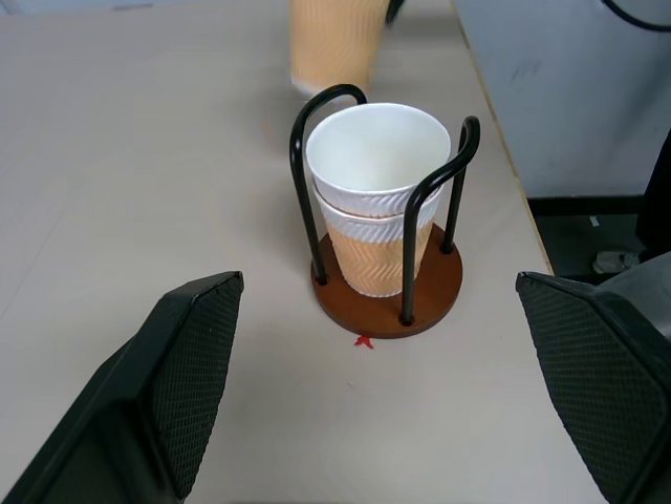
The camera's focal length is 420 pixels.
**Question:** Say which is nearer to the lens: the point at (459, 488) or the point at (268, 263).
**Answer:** The closer one is the point at (459, 488).

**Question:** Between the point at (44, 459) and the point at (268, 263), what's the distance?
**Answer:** Looks like 253 millimeters.

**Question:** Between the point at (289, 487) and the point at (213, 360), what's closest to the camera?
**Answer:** The point at (213, 360) is closest.

